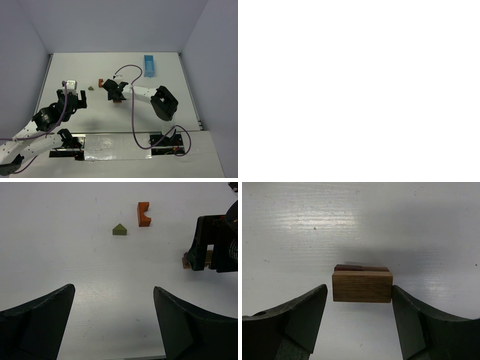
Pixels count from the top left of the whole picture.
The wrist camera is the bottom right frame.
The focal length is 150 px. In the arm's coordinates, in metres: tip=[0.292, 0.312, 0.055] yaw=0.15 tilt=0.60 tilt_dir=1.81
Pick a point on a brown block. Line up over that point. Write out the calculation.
Brown block: pixel (362, 286)
Spot straight below the gripper: (358, 288)
Offset right in the image ≈ 0.004 m
Offset up in the image ≈ 0.004 m
Image right, in the arm's axes = (cos(yaw), sin(yaw)) = (cos(0.15), sin(0.15)) = (0.989, 0.149)
Image up, in the arm's axes = (-sin(yaw), cos(yaw)) = (-0.149, 0.989)
Move = offset right × image right + offset up × image up = 0.004 × (0.989, 0.149) + 0.004 × (-0.149, 0.989) = (0.003, 0.005) m
New position = tip + move = (0.292, 0.312) + (0.003, 0.005) = (0.295, 0.317) m
Distance to move = √(0.003² + 0.005²) = 0.006 m
Lined up before moving (within 0.02 m)? 0.006 < 0.02, so yes
